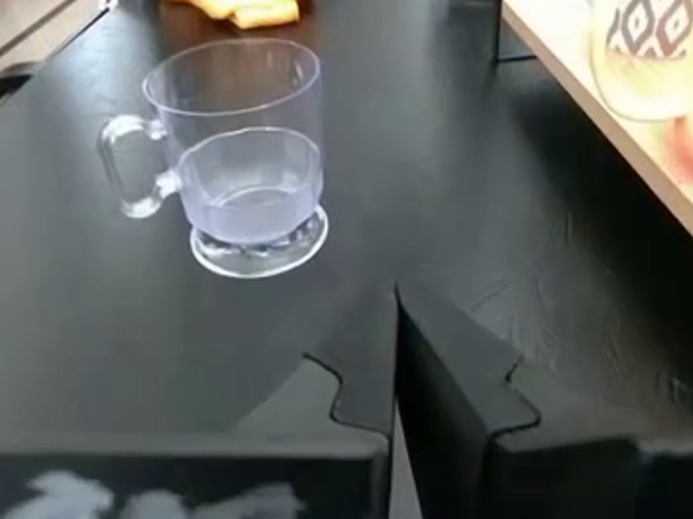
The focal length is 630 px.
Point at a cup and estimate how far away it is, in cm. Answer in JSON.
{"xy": [231, 91], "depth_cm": 27.1}
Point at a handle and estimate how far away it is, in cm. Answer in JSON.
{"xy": [663, 104], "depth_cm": 23.9}
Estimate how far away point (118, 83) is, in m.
0.448
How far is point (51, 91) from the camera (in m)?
0.443
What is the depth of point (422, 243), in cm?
28.5
